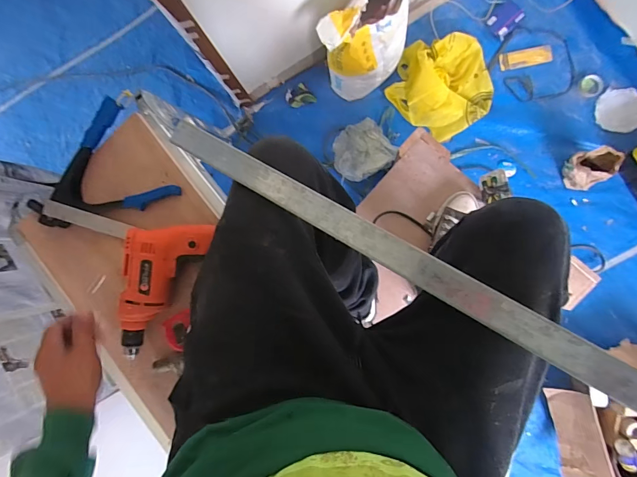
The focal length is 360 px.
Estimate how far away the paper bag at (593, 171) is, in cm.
134.1
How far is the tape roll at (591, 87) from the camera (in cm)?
142.4
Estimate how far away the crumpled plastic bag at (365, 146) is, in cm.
152.6
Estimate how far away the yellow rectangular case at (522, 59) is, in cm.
148.5
